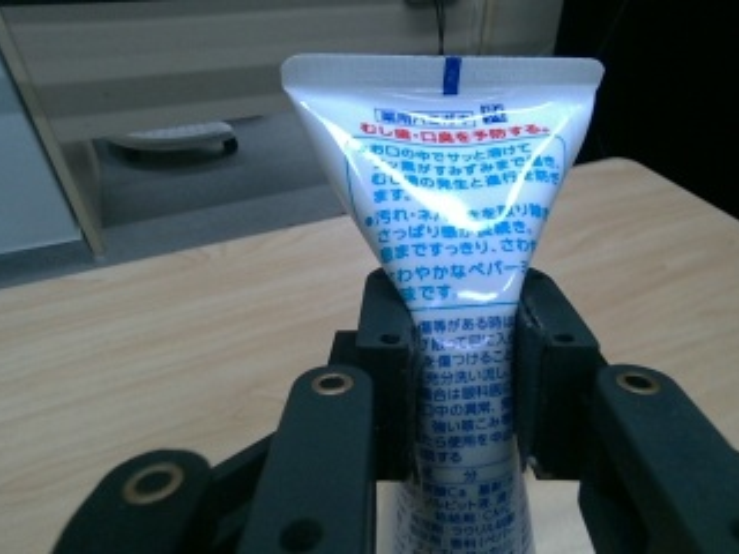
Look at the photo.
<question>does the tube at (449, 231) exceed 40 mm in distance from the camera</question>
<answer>Yes</answer>
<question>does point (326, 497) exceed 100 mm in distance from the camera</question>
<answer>No</answer>
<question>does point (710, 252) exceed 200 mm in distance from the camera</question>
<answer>Yes</answer>
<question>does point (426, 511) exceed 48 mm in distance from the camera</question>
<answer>Yes</answer>
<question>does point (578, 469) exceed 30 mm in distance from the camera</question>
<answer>Yes</answer>
